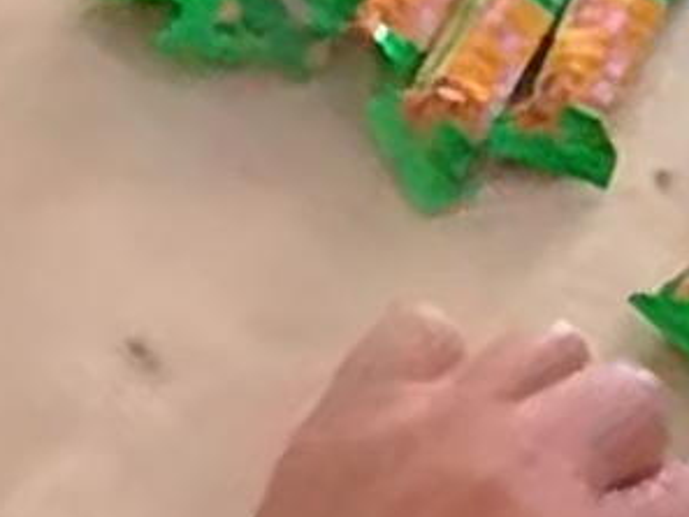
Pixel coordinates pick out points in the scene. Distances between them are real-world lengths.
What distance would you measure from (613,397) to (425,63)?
5.50 inches

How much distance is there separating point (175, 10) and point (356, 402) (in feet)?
0.525

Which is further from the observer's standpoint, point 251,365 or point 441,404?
point 251,365

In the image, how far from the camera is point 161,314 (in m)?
0.471

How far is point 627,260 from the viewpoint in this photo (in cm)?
47.5

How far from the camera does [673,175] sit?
1.600ft

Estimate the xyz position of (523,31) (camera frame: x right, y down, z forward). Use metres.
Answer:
(0.047, -0.060, 0.483)

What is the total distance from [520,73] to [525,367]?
0.423ft

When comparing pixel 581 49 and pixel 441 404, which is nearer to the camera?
pixel 441 404

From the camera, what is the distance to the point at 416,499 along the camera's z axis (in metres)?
0.351

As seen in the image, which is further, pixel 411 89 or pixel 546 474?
pixel 411 89

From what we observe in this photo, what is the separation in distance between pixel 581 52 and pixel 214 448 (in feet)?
0.462

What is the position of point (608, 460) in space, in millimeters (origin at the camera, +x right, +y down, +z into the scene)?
(51, 39, 356)

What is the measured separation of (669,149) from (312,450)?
172 millimetres

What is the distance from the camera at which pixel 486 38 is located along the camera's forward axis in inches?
18.86

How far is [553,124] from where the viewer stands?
1.549 ft

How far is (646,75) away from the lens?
50.2cm

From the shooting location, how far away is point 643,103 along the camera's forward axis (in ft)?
1.637

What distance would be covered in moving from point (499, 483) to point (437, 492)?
0.48 inches

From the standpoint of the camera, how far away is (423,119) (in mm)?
469

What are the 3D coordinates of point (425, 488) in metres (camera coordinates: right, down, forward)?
(0.016, 0.045, 0.352)
